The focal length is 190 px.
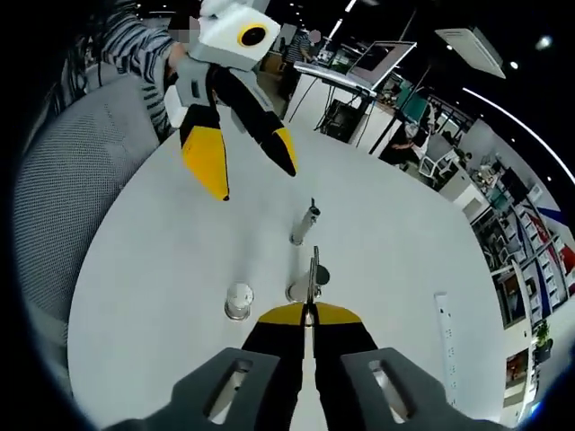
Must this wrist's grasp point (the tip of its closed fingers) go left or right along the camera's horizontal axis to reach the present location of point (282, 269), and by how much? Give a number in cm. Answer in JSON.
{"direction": "left", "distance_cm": 2.3}

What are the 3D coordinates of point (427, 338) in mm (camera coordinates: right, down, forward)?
(216, 200, 219)

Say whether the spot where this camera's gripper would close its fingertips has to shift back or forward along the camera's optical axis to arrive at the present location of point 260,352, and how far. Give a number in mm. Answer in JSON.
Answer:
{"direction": "back", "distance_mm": 68}

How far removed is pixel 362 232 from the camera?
31.2 centimetres

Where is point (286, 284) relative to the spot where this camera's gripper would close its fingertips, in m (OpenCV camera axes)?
(-0.019, 0.012, 0.084)

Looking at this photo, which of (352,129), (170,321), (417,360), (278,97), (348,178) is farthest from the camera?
(278,97)

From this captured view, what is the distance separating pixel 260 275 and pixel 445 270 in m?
0.420

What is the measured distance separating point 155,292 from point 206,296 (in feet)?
0.189

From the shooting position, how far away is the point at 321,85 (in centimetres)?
158.2

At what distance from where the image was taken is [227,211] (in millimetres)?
240

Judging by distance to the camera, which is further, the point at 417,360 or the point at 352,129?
the point at 352,129

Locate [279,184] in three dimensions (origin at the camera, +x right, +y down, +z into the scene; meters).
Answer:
(-0.031, -0.058, 0.309)

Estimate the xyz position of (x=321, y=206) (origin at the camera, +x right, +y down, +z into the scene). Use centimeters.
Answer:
(3.6, -2.1, 31.0)

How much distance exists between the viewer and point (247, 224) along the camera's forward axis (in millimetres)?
239

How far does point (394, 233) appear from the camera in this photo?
13.55 inches

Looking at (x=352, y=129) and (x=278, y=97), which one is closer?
(x=352, y=129)

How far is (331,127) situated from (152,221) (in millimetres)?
2650

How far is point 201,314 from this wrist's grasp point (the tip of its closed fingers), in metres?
0.109

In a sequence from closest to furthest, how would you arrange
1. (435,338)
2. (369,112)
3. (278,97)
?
1. (435,338)
2. (369,112)
3. (278,97)

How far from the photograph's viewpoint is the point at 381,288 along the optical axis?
0.829 ft

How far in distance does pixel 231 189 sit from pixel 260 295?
6.15 inches

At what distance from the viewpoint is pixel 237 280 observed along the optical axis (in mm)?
191

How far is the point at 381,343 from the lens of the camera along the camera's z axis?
19.6cm

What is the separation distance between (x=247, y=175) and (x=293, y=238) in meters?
0.131

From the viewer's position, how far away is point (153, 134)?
25.0 cm

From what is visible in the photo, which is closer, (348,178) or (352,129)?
(348,178)

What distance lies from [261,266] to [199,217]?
0.331 feet
